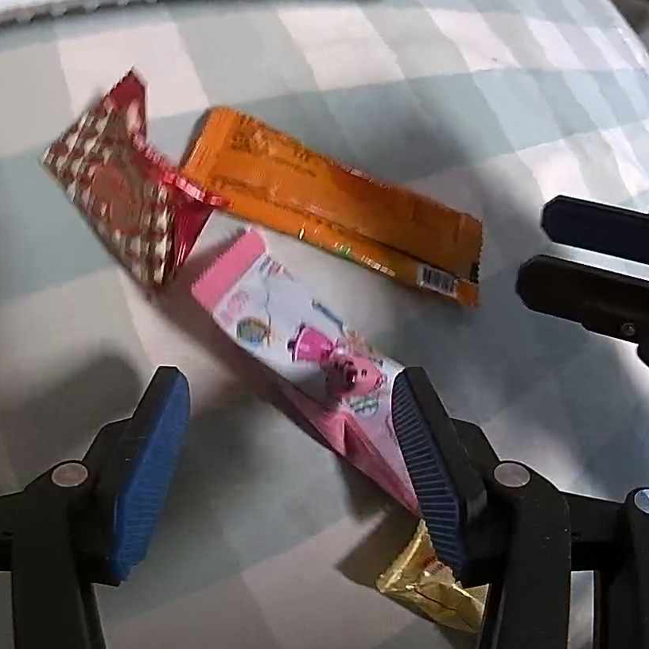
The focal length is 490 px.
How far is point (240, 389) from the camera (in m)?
0.15
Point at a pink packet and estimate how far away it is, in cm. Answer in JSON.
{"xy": [336, 378], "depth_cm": 13.5}
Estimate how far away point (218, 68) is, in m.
0.20
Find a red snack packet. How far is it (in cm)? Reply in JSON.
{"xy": [146, 214], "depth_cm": 14.2}
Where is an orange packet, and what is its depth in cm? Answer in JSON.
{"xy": [274, 181], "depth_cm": 17.1}
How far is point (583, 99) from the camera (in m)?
0.30
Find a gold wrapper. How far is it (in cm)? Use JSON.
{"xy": [416, 580], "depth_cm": 13.4}
